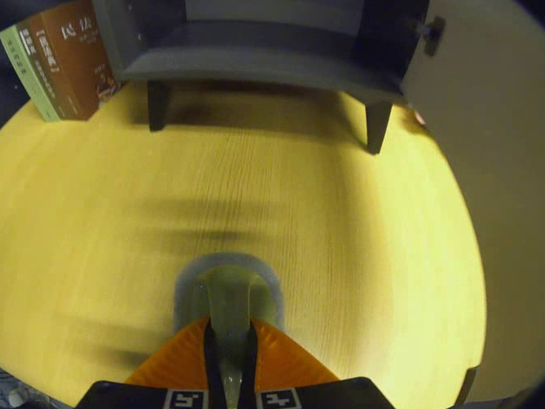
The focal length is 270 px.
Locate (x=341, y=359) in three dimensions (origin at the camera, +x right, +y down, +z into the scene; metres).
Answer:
(0.079, 0.181, 0.227)

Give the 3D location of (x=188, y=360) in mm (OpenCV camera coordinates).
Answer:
(-33, 76, 90)

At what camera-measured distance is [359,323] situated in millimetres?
248

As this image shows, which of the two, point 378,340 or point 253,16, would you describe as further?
point 253,16

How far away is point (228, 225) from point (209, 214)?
0.087ft

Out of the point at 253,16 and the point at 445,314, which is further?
the point at 253,16

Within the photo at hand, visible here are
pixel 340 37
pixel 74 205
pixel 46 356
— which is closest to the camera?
pixel 46 356

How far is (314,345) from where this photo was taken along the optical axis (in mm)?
234

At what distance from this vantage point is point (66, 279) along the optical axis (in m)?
0.234

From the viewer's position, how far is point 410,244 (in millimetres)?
301

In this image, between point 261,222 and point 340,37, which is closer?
point 261,222

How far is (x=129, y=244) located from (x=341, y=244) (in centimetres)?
24.0

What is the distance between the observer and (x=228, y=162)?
0.337 m

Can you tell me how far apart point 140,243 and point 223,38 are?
13.77 inches

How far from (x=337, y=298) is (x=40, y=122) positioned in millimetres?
630

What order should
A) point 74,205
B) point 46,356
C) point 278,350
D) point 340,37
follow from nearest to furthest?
1. point 278,350
2. point 46,356
3. point 74,205
4. point 340,37

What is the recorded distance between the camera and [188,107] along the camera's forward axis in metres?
0.391

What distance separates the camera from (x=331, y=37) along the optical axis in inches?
14.40

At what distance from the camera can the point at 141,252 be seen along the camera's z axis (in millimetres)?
265

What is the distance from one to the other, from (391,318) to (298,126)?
32.2cm

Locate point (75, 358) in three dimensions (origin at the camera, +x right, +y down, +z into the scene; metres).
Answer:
(-0.213, 0.201, 0.189)

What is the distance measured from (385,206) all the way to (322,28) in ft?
1.247

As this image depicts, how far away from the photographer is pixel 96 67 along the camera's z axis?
0.329 m
